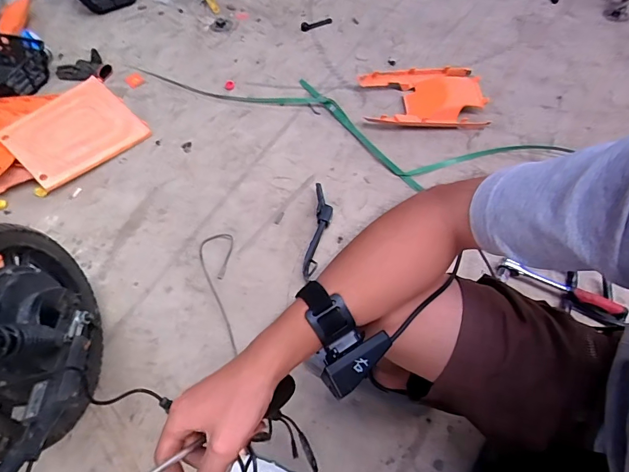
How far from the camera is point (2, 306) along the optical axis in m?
0.61

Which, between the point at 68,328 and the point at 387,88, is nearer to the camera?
the point at 68,328

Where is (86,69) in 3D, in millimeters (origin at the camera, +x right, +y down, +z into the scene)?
(-795, -579, 1353)

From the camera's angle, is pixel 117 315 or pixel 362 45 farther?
pixel 362 45

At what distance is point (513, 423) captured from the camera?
431 millimetres

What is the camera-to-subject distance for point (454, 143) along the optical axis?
112.6 cm

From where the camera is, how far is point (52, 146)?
43.02 inches

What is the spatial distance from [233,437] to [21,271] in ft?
1.90

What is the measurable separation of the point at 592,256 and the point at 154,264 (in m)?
0.90

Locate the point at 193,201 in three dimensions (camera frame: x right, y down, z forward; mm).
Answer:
(-328, -94, 1056)

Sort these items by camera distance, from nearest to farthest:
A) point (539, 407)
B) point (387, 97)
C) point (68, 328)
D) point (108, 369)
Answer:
1. point (539, 407)
2. point (68, 328)
3. point (108, 369)
4. point (387, 97)

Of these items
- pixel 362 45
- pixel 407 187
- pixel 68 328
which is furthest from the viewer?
pixel 362 45

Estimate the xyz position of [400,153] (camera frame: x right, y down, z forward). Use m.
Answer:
(0.244, -0.233, 1.092)

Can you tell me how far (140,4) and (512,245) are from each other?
1.86 metres

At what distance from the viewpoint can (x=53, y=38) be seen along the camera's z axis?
1.51 metres

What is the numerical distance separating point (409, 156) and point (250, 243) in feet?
1.66

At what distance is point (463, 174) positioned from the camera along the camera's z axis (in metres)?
1.06

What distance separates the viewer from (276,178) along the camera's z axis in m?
1.08

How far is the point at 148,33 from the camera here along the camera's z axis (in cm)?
150.6

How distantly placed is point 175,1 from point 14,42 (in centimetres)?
61.1

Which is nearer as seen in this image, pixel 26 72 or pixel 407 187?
pixel 407 187

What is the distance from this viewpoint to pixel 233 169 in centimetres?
110.5

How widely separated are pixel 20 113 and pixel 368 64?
1.13 meters
